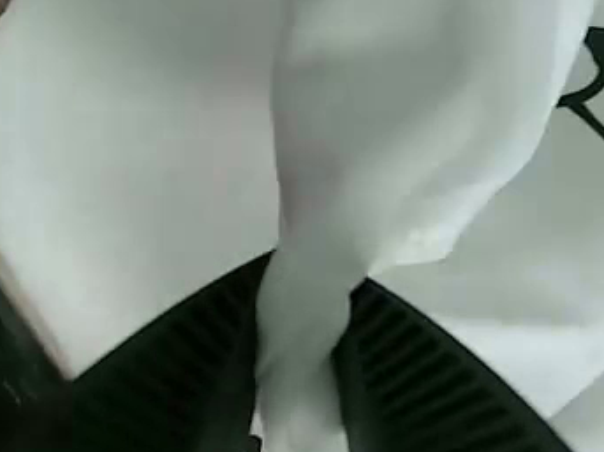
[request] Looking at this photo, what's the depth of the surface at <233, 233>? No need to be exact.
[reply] Somewhere near 9 in.
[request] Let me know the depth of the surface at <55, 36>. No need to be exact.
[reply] Around 8 in.
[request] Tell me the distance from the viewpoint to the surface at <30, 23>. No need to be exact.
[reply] Maybe 8 in.
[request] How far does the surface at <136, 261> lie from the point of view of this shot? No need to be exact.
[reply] 9 in.
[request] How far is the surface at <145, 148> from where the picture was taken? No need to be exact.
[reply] The depth is 9 in.
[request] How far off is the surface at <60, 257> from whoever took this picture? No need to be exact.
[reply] Roughly 9 in.
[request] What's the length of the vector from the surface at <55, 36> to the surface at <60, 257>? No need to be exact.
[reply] That's roughly 3 in.
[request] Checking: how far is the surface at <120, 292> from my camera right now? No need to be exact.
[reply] About 10 in from the camera.
